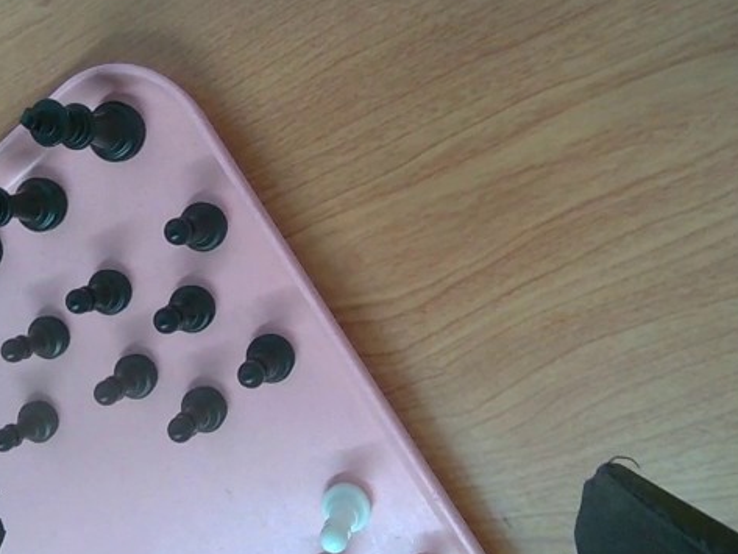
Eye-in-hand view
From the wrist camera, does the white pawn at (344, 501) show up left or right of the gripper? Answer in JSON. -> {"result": "right"}
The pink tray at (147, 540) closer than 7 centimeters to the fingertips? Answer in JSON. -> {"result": false}
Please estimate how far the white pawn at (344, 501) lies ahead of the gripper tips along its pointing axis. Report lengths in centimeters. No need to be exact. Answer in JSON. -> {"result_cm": 7}
